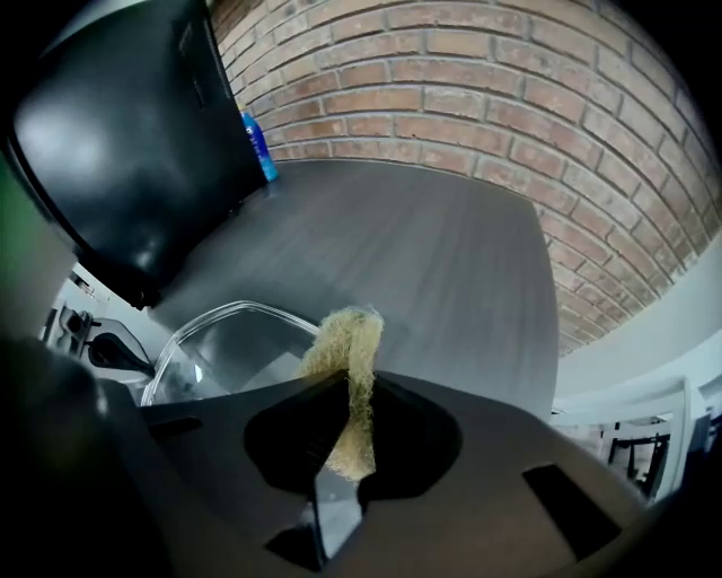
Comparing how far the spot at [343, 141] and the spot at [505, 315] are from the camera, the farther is the spot at [343, 141].
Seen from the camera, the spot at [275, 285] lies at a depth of 188 millimetres.
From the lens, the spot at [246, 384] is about 127 millimetres away.
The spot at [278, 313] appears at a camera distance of 163 millimetres.
